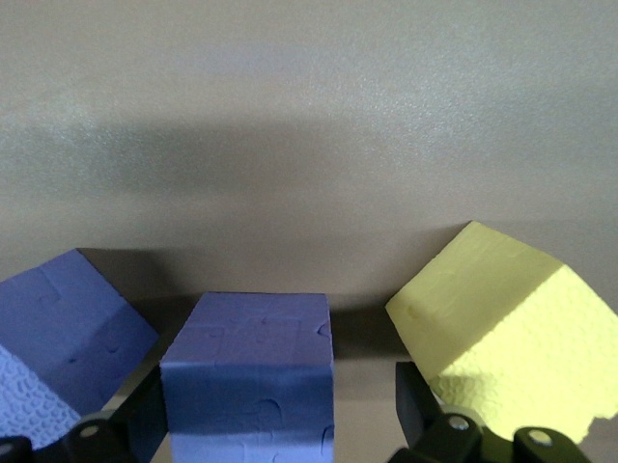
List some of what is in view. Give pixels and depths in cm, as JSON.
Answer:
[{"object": "purple block", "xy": [249, 381], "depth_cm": 12.7}]

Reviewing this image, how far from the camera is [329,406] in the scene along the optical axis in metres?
0.129

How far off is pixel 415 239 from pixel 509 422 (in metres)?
0.081

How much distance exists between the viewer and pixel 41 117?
162mm

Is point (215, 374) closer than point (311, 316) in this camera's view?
Yes

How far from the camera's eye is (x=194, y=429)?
13.2 centimetres

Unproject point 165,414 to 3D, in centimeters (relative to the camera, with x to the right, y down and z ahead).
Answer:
(-5.3, 6.5, 13.4)

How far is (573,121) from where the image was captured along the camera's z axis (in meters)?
0.161

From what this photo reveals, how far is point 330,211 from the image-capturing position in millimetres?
172

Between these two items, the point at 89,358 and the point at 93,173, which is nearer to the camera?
the point at 89,358

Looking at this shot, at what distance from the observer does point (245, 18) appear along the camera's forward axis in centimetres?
15.1

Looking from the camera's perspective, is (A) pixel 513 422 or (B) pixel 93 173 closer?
(A) pixel 513 422

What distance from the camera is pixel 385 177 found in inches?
6.60

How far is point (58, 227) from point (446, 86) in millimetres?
187

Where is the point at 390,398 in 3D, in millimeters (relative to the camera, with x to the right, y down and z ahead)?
(42, 88, 197)

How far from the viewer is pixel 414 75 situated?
0.514 feet

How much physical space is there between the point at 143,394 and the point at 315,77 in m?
0.137

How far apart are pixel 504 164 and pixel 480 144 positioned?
0.015 meters
